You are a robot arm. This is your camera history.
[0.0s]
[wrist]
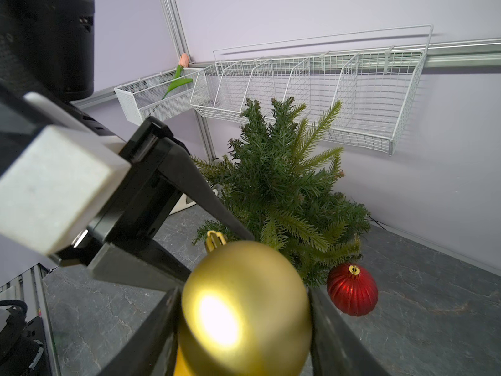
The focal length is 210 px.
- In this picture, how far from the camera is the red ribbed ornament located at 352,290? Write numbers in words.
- Twenty-five centimetres
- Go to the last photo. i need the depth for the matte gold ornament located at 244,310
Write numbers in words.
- Seven centimetres
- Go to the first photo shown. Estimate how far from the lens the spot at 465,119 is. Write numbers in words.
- Thirty-eight centimetres
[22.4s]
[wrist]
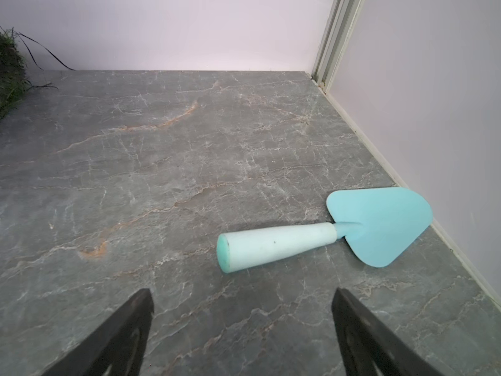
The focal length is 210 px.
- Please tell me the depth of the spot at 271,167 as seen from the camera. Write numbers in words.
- Twenty-five centimetres
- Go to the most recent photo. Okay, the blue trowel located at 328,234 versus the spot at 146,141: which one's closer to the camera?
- The blue trowel located at 328,234
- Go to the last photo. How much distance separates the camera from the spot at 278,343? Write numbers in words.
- Fourteen centimetres
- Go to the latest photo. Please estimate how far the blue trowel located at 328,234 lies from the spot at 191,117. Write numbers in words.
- Twenty-two centimetres
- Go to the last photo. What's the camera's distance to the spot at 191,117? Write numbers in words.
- Twenty-nine centimetres
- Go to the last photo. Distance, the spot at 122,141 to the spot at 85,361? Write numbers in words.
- Twenty-three centimetres
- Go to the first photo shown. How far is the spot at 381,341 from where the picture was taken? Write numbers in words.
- Forty centimetres
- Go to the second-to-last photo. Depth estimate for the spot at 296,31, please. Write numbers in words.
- Forty-eight centimetres
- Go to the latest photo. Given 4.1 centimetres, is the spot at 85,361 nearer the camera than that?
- Nope
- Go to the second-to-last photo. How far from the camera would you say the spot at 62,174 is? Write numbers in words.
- Five centimetres
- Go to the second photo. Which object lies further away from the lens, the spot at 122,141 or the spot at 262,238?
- The spot at 122,141
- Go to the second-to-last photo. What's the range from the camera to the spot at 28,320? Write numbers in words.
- Fifty-two centimetres
